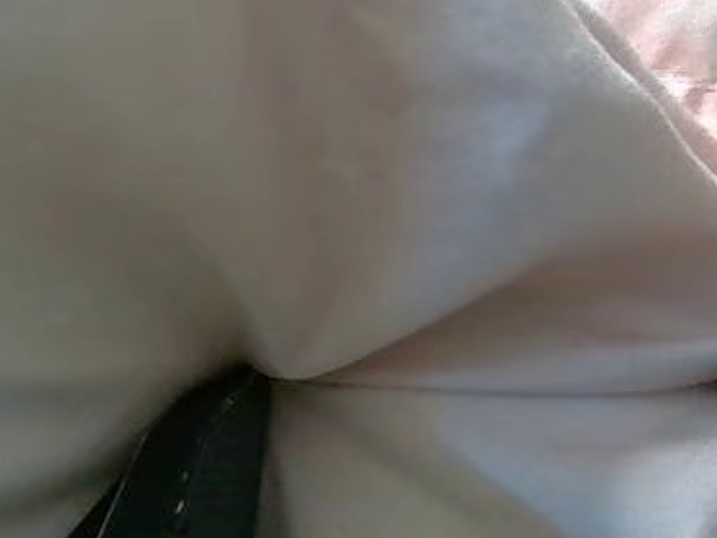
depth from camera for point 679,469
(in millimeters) Point 679,469 sits about 90 millimeters away.
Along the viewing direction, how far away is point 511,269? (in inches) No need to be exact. It's 3 inches away.
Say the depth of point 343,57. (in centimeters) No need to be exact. Approximately 8 centimeters.
